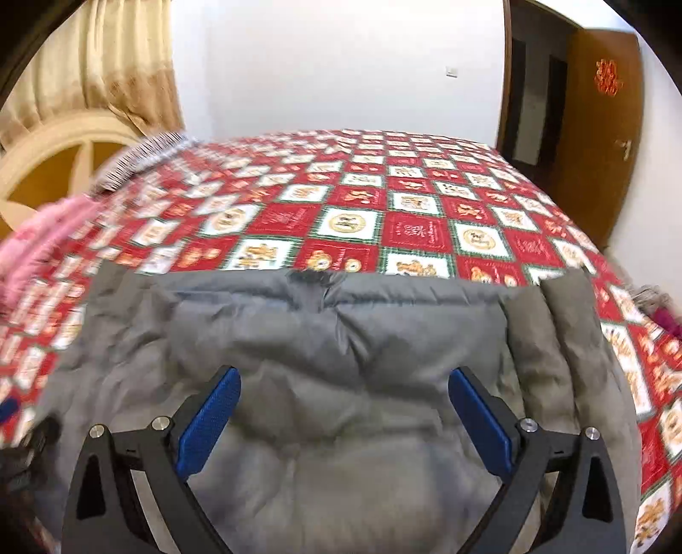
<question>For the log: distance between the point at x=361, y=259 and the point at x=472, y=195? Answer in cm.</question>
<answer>About 32.4 centimeters apart.</answer>
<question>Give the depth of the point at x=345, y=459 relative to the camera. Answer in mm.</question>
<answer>Roughly 133 millimeters from the viewpoint.</answer>
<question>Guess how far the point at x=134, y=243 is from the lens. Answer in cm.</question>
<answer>Approximately 38.5 centimeters.</answer>
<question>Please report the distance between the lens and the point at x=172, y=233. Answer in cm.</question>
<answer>The point at x=172, y=233 sits about 40.3 centimeters away.</answer>
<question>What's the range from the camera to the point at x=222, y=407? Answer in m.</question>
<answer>It's about 0.089 meters away.</answer>
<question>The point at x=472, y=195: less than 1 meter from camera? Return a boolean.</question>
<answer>true</answer>
